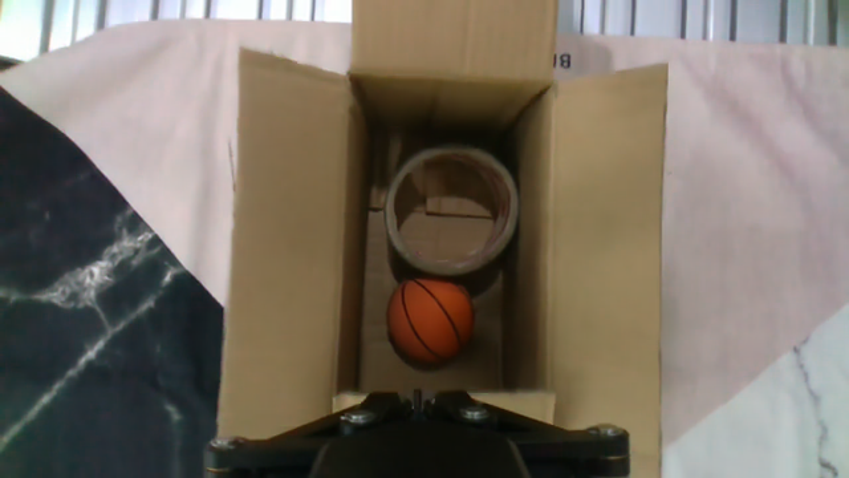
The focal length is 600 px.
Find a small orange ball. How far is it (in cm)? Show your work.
Pixel: (431, 311)
Opposite edges: (430, 279), (430, 365)
Apparent size = 365 - 279 = 86 px
Actual size ≈ 5.8 cm
Distance from the camera = focal length × actual size / apparent size = 600 × 5.8 / 86 = 40.5 cm
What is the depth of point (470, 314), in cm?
40.1
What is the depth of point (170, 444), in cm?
43.2
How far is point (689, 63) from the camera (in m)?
0.46
